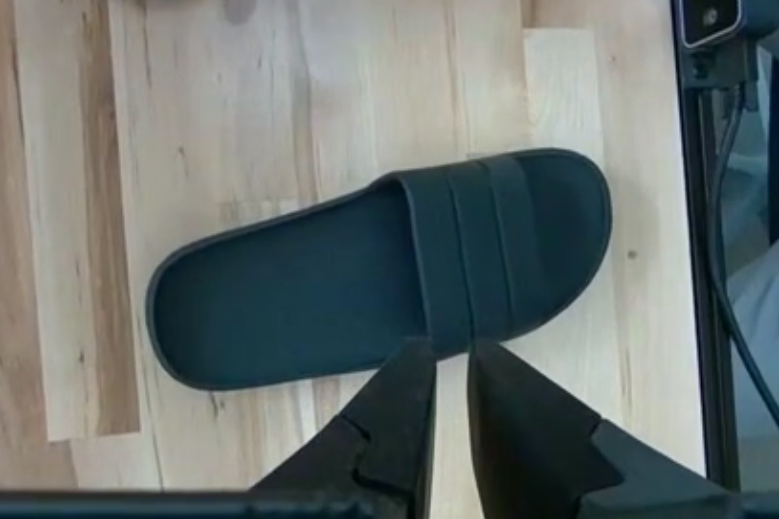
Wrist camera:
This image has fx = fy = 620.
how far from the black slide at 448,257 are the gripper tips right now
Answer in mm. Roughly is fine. ~177mm
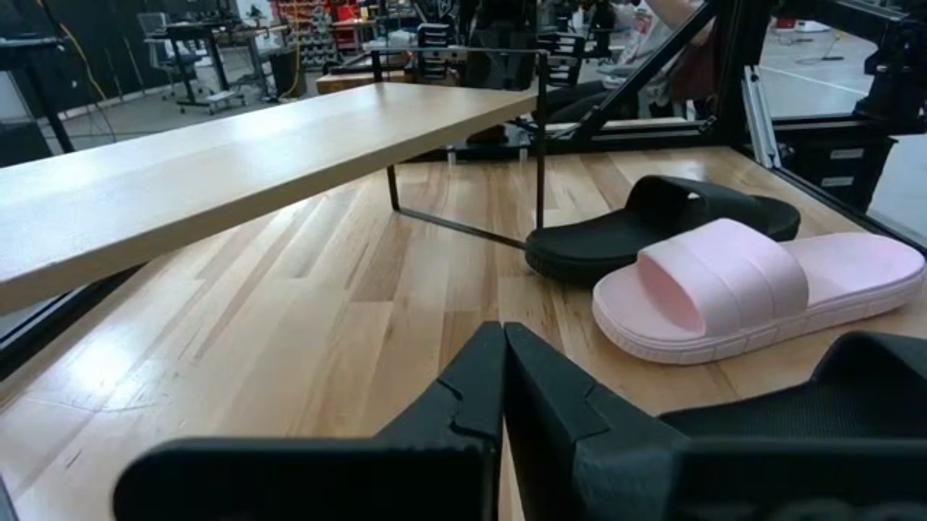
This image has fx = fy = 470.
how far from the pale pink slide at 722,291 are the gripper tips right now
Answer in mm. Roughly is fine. ~242mm
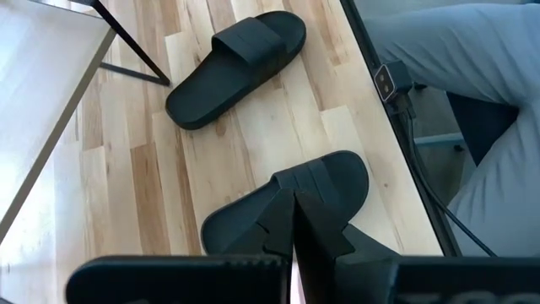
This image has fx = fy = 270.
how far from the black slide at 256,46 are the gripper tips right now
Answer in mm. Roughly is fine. ~341mm
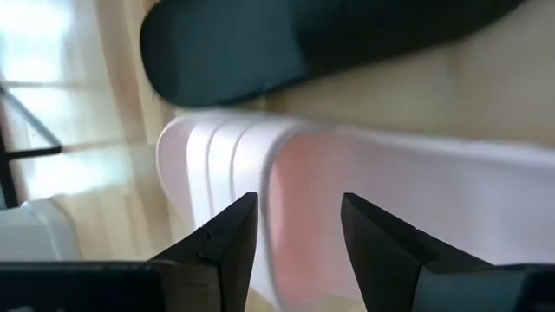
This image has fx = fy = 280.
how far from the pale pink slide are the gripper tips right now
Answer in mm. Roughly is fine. ~72mm
